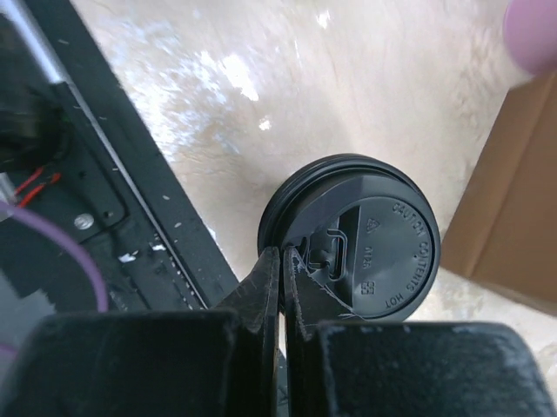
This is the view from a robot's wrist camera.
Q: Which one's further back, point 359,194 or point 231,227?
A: point 231,227
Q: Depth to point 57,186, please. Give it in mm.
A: 294
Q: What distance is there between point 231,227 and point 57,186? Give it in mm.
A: 155
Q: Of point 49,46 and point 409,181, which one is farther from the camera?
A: point 49,46
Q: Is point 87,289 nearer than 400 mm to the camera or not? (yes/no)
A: Yes
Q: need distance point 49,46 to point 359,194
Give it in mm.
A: 322
